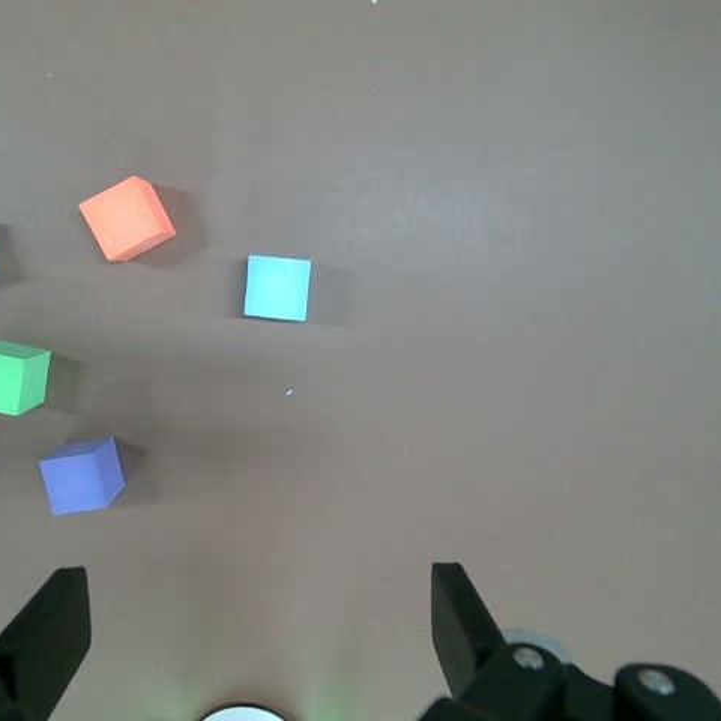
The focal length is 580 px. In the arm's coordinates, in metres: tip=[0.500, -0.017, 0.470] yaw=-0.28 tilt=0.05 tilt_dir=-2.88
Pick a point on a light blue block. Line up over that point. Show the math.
Light blue block: pixel (277, 281)
Spot straight below the gripper: (302, 356)
Offset right in the picture ≈ -0.022 m
Offset up in the picture ≈ 0.081 m
Picture right, in the arm's axes = (cos(yaw), sin(yaw)) = (cos(-0.28), sin(-0.28)) = (0.961, -0.276)
Picture up, in the arm's axes = (-sin(yaw), cos(yaw)) = (0.276, 0.961)
Move = offset right × picture right + offset up × picture up = -0.022 × (0.961, -0.276) + 0.081 × (0.276, 0.961) = (0.001, 0.084) m
Goal = tip + move = (0.500, -0.017) + (0.001, 0.084) = (0.501, 0.067) m
Distance to move = √(0.001² + 0.084²) = 0.084 m
Already lined up (within 0.02 m)? 0.084 ≥ 0.02, so no
